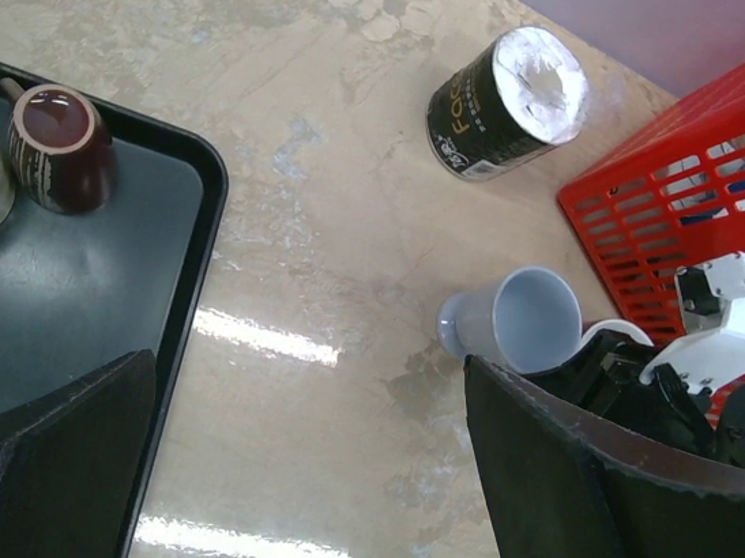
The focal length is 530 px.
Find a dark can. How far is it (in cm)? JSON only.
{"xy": [511, 105], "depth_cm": 40.6}
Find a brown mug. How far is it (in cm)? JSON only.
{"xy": [60, 142], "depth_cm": 29.8}
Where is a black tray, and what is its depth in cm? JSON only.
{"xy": [70, 294], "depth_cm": 36.8}
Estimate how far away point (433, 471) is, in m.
0.457
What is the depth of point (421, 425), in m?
0.458
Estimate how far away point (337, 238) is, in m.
0.451
